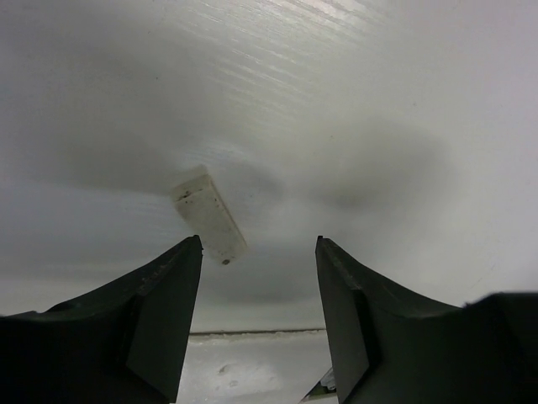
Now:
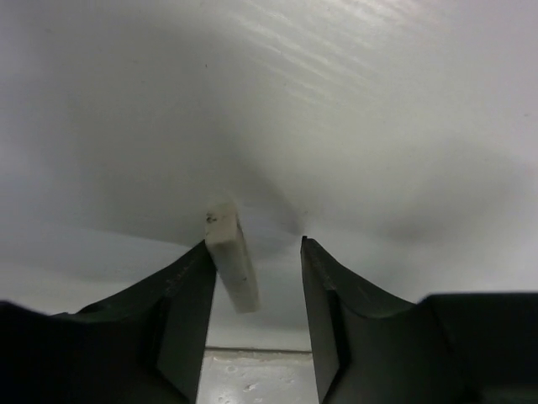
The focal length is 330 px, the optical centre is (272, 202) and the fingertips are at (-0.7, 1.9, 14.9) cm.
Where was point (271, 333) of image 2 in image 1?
[237, 313]
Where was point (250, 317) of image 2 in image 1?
[215, 298]
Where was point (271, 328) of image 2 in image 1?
[237, 308]
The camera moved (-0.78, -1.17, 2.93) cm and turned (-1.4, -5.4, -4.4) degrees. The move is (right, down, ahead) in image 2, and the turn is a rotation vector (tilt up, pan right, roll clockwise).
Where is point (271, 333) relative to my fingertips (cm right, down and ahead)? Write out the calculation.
Same point in image 1: (237, 313)
Lens distortion: small
Corrected for the turn = (237, 313) rotated by (1.4, 5.4, 4.4) degrees = (260, 302)
Parallax in y = 302 − 333 = -31 px
Pixels from centre = 302 − 202 = 100 px
Depth = (focal length × move down − pixels from centre × move ahead) ÷ parallax = (330 × (-1.17) − 100 × 2.93) ÷ (-31) = (-386.1 − 293) ÷ (-31) = -679.1 ÷ (-31) = 21.9 cm
Right of the camera = (x − centre x) × depth ÷ focal length = (271 − 272) × 21.9 ÷ 330 = -0.1 cm
Down from the camera = (y − centre y) × depth ÷ focal length = (333 − 202) × 21.9 ÷ 330 = 8.7 cm
Offset = (right, down, depth) − fingertips = (-0.1, 8.7, 21.9) − (-0.7, 1.9, 14.9) = (0.6, 6.8, 7.0) cm
Would the fingertips close on that exact spot? no
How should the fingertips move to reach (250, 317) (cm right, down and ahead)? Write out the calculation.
Same point in image 1: (215, 298)
Lens distortion: small
Corrected for the turn = (215, 298) rotated by (1.4, 5.4, 4.4) degrees = (240, 285)
Parallax in y = 285 − 317 = -32 px
Pixels from centre = 285 − 202 = 83 px
Depth = (focal length × move down − pixels from centre × move ahead) ÷ parallax = (330 × (-1.17) − 83 × 2.93) ÷ (-32) = (-386.1 − 243.19) ÷ (-32) = -629.29 ÷ (-32) = 19.7 cm
Right of the camera = (x − centre x) × depth ÷ focal length = (250 − 272) × 19.7 ÷ 330 = -1.3 cm
Down from the camera = (y − centre y) × depth ÷ focal length = (317 − 202) × 19.7 ÷ 330 = 6.9 cm
Offset = (right, down, depth) − fingertips = (-1.3, 6.9, 19.7) − (-0.7, 1.9, 14.9) = (-0.6, 5.0, 4.8) cm
Would the fingertips close on that exact spot? no
